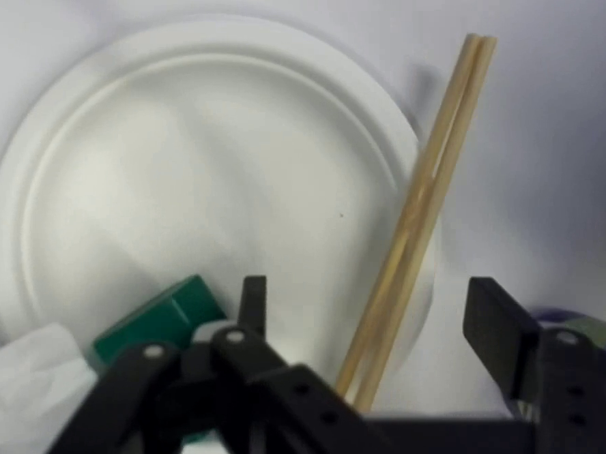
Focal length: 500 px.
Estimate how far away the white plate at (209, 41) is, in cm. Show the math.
Actual size ≈ 14.4 cm
Edges: (2, 160), (398, 215)
Size in the image = √((398 − 2)² + (215 − 160)²) = 400 px
Distance from the camera = focal length × actual size ÷ size in the image = 500 × 14.4 ÷ 400 = 18.0 cm
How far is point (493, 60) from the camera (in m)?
0.202
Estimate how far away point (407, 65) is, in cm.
19.7
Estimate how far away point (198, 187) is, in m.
0.184
